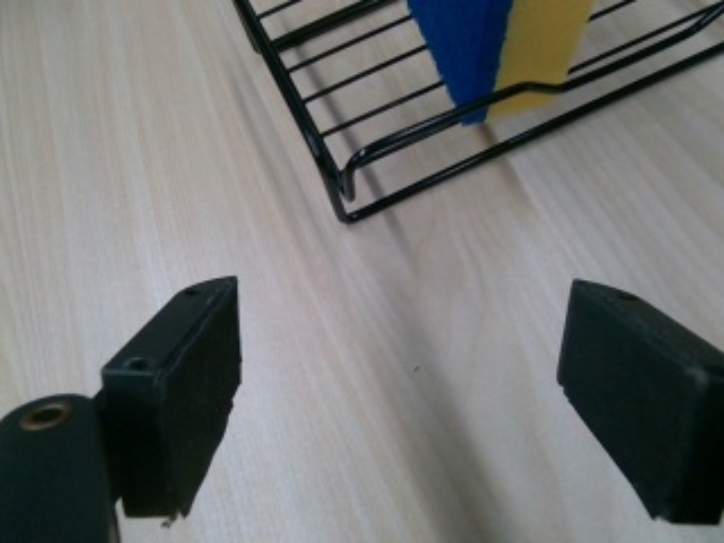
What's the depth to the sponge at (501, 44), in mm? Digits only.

135

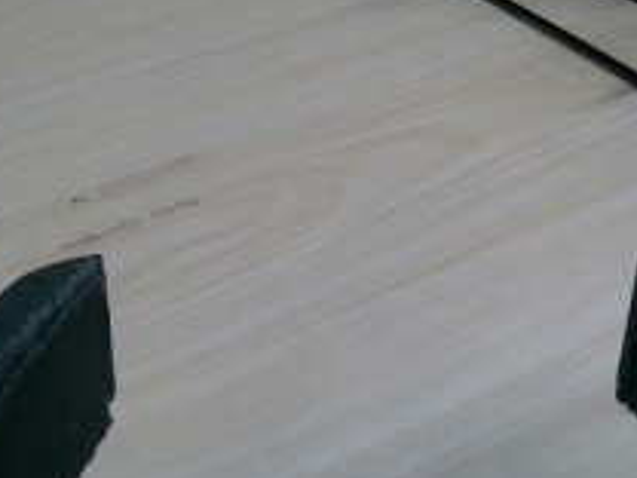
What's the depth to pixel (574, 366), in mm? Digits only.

193

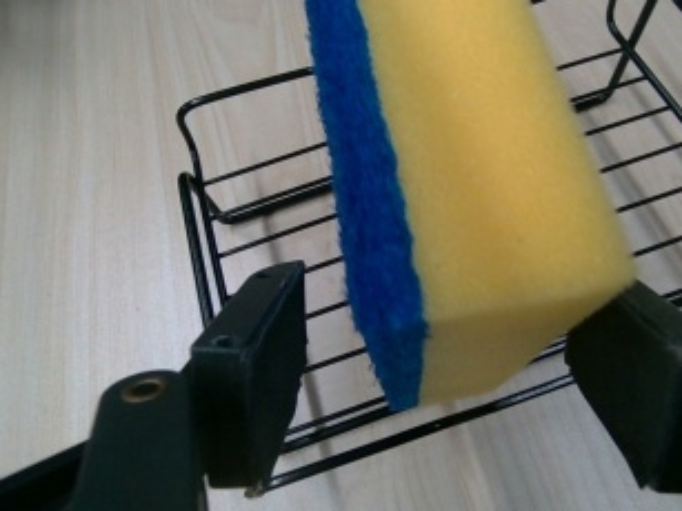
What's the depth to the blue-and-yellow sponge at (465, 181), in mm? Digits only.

62

